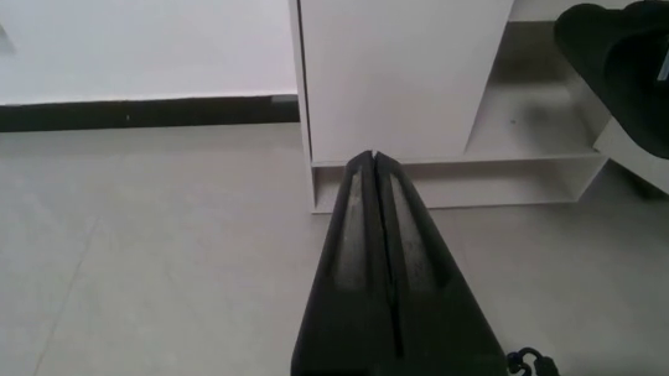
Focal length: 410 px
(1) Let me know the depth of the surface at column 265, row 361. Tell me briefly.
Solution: Close to 55.9 centimeters.
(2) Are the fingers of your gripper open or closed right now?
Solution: Closed
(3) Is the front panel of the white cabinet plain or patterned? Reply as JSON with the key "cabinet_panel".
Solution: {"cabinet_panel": "plain"}
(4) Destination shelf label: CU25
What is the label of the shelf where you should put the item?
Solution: CU25
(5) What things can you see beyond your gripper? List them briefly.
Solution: White cabinet with shelves, pale floor, white wall, dark baseboard, black rounded object, small black coiled item
